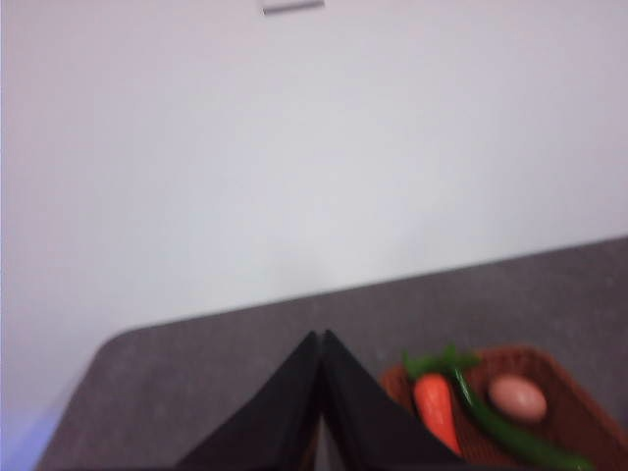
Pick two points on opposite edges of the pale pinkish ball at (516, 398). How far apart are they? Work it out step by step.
Physical span: about 4.5 cm
Edge pixels: (507, 415), (528, 380)
Span in the image = sqrt((528 - 507)^2 + (415 - 380)^2) = 41 px
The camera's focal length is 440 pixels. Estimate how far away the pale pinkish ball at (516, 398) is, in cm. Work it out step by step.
Depth = focal length * physical span / span in the image = 440 * 4.5 / 41 = 48.3 cm
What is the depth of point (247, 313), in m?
0.79
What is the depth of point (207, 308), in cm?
79.7
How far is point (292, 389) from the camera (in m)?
0.09
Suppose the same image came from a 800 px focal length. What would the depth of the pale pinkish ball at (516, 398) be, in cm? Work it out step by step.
Depth = focal length * physical span / span in the image = 800 * 4.5 / 41 = 87.8 cm
